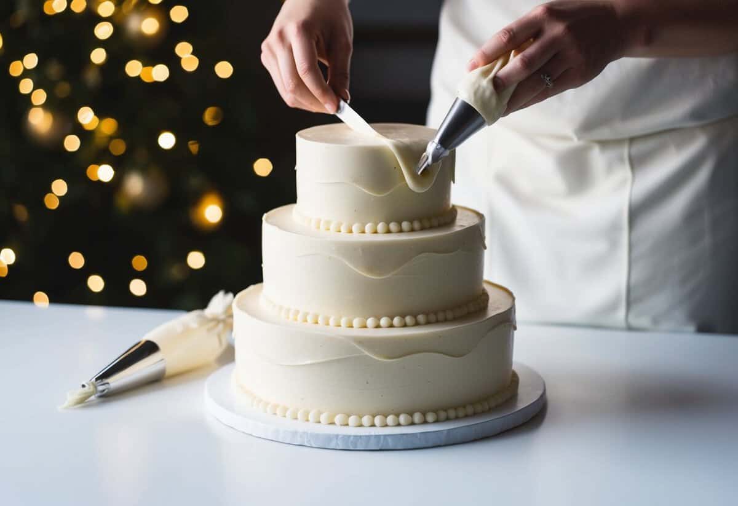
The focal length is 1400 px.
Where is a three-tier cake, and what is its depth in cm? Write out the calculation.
Location: (372, 292)
Edges: (355, 133), (388, 425)
Apparent size = √((388 − 355)² + (425 − 133)²) = 294 px
True size ≈ 28.3 cm
Distance from the camera = focal length × true size ÷ apparent size = 1400 × 28.3 ÷ 294 = 134.8 cm
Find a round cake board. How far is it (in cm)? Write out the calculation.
Location: (370, 436)
Edges: (208, 409), (530, 418)
Apparent size = √((530 − 208)² + (418 − 409)²) = 322 px
True size ≈ 30.5 cm
Distance from the camera = focal length × true size ÷ apparent size = 1400 × 30.5 ÷ 322 = 132.6 cm
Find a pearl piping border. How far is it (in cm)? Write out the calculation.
Location: (384, 419)
Edges: (251, 406), (516, 390)
Apparent size = √((516 − 251)² + (406 − 390)²) = 265 px
True size ≈ 25.5 cm
Distance from the camera = focal length × true size ÷ apparent size = 1400 × 25.5 ÷ 265 = 134.7 cm
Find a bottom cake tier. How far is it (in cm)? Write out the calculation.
Location: (375, 366)
Edges: (237, 366), (510, 366)
Apparent size = 510 − 237 = 273 px
True size ≈ 26.1 cm
Distance from the camera = focal length × true size ÷ apparent size = 1400 × 26.1 ÷ 273 = 133.8 cm
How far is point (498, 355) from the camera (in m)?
1.384
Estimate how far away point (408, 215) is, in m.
1.363
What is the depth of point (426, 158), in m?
1.321
